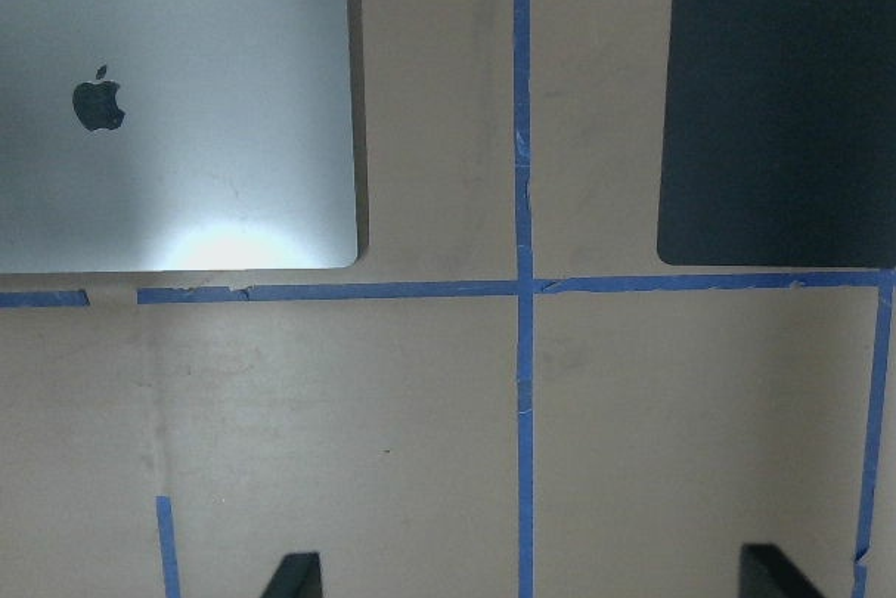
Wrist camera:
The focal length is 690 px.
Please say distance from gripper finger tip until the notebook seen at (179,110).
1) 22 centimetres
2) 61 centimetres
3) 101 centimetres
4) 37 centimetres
4
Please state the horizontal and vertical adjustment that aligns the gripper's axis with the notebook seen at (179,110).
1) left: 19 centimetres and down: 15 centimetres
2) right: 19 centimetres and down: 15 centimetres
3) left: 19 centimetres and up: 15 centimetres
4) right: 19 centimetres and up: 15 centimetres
3
